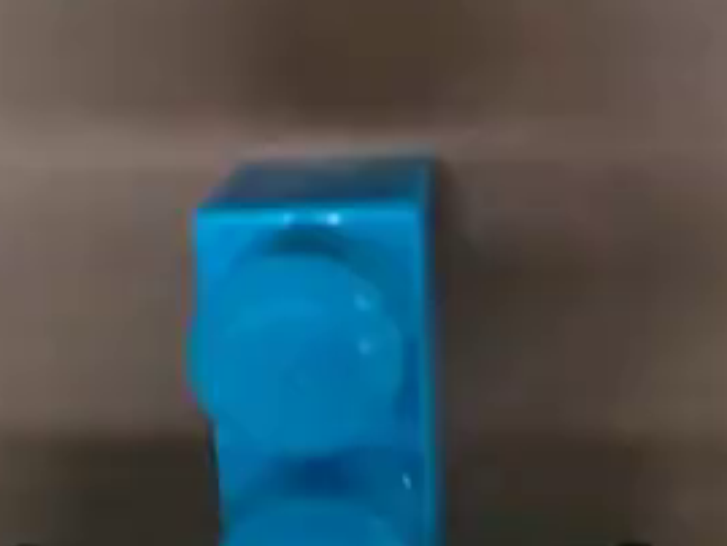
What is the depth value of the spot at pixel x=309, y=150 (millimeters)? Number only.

175

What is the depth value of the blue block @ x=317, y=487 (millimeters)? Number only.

140

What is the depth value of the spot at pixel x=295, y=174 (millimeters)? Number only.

166

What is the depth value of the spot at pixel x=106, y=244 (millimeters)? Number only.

182

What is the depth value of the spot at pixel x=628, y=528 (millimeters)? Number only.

190

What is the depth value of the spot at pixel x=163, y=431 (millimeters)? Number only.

191

